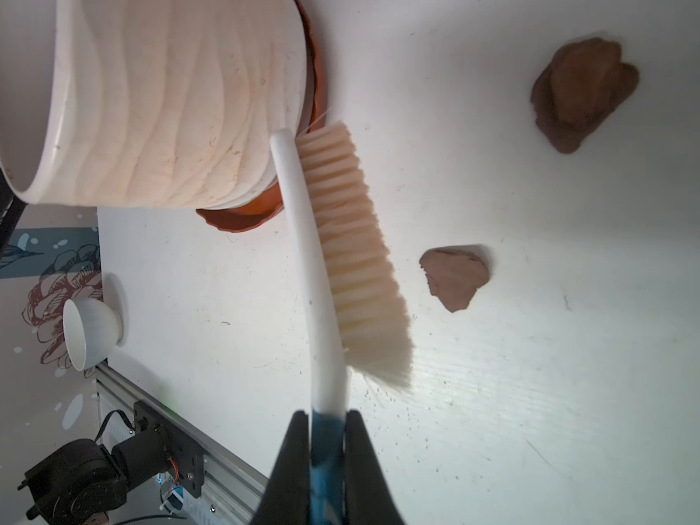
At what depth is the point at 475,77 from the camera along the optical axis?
19.4 cm

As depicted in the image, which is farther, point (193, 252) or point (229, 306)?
point (193, 252)

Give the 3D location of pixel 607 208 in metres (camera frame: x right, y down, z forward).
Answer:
(0.136, -0.027, 0.169)

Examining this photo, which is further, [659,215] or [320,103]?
[320,103]

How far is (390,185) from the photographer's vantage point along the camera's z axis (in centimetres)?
22.8

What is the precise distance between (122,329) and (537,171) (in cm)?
64.9

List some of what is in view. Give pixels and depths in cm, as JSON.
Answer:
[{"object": "brush", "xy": [316, 254], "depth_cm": 8.5}, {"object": "desk", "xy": [563, 408], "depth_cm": 18.7}, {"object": "ceramic pot", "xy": [158, 105], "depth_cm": 14.4}]

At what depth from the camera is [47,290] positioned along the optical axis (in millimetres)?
530

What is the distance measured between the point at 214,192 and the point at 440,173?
6.52 inches

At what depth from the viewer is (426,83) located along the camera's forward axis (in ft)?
0.686

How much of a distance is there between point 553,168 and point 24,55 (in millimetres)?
380

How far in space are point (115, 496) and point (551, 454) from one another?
0.486 metres

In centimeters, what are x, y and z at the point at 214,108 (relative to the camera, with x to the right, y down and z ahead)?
(-8.1, -8.6, 16.8)

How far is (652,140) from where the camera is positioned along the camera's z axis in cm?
15.9

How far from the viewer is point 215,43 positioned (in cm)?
15.6

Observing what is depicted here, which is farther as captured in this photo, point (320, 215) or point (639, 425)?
point (639, 425)

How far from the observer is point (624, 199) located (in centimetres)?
16.5

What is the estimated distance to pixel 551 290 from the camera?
0.606ft
